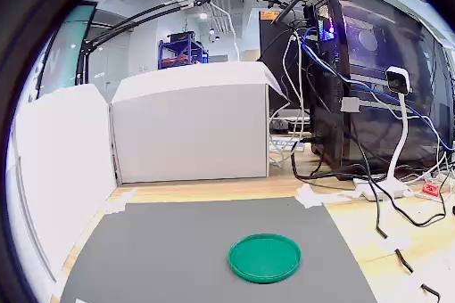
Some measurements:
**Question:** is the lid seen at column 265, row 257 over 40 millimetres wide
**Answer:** Yes

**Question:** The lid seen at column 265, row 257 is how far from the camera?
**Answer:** Roughly 0.288 metres

